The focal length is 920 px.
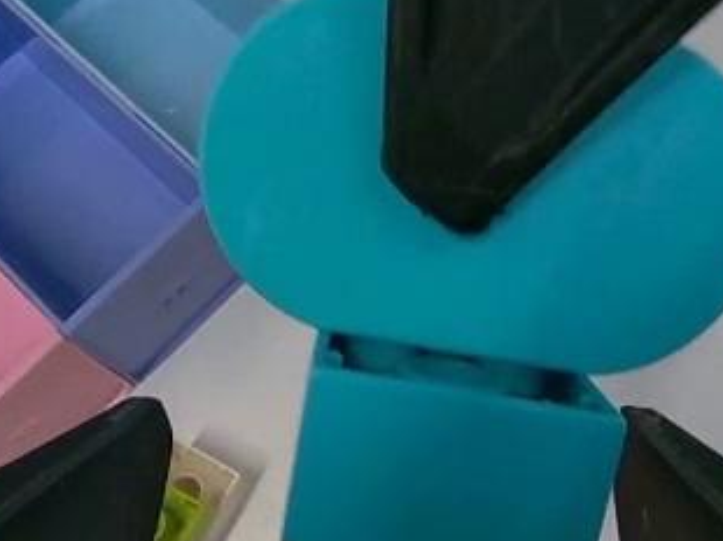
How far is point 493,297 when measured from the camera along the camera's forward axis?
99 millimetres

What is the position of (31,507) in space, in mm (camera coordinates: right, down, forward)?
(-36, 26, 102)

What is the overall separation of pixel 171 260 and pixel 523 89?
26.3 cm

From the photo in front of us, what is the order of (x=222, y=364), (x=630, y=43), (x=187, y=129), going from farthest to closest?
(x=187, y=129) → (x=222, y=364) → (x=630, y=43)

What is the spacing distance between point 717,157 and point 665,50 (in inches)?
0.59

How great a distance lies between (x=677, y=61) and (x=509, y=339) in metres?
0.034

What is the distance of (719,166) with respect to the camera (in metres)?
0.098

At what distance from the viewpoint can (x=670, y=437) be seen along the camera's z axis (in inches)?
4.83

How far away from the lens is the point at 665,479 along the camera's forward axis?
0.367ft

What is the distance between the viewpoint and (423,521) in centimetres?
9.3

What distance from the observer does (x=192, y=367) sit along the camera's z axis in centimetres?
38.7

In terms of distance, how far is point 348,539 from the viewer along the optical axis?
0.307 ft

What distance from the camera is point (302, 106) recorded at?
0.325 feet

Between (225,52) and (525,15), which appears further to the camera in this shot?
(225,52)

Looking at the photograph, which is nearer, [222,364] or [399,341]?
[399,341]

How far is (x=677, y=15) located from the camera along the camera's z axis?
0.087 metres

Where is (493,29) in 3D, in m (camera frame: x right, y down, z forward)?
(0.013, -0.023, 0.090)

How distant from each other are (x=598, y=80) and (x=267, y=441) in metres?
0.302

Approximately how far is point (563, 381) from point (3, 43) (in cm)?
40.1

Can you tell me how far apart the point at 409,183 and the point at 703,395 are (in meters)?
0.303

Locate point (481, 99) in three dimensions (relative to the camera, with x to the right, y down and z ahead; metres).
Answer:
(0.012, -0.017, 0.091)

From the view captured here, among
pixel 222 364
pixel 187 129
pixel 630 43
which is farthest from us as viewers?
pixel 187 129

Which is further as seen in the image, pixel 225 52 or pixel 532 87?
pixel 225 52
